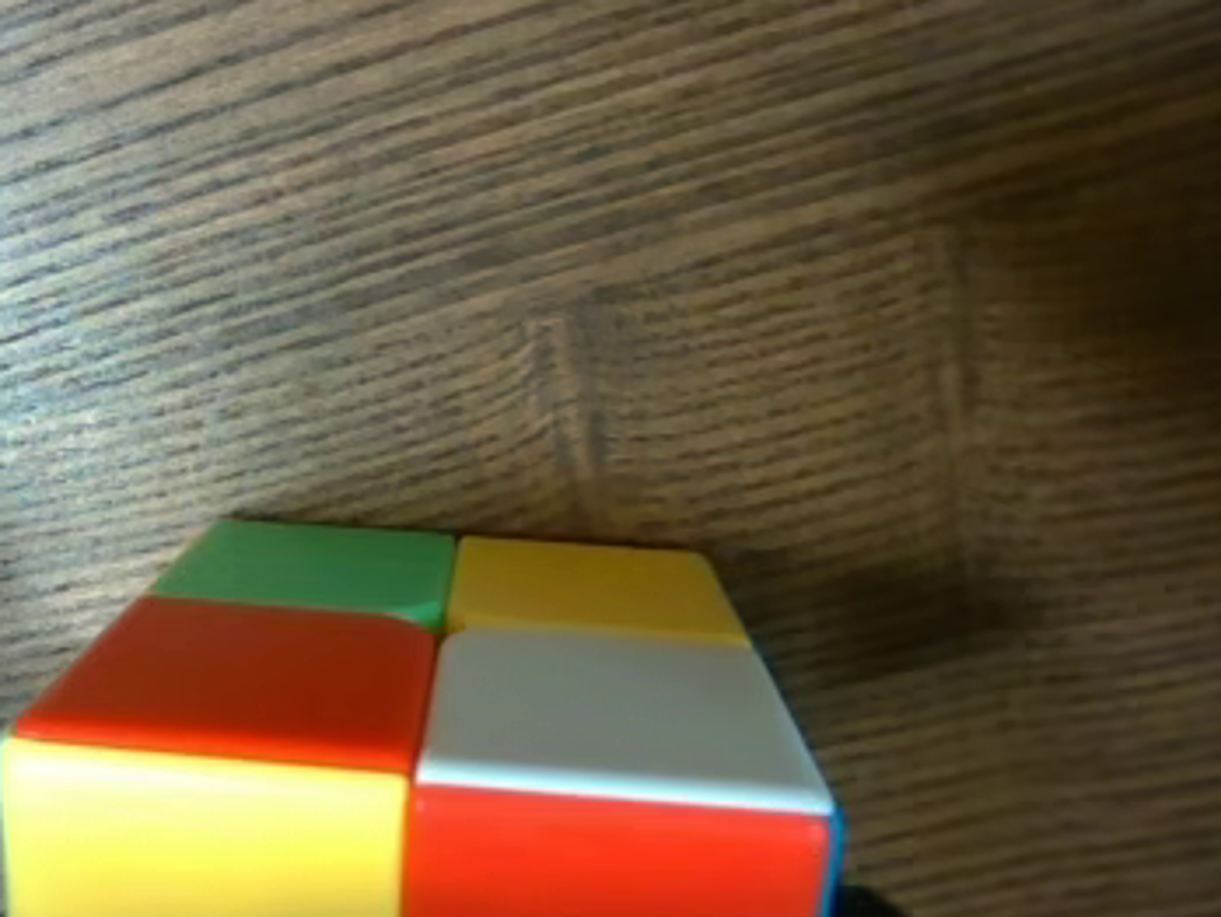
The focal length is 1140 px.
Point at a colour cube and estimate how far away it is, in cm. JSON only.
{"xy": [421, 817], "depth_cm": 6.6}
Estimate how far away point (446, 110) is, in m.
0.103
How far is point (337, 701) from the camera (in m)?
0.073
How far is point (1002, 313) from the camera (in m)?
0.107
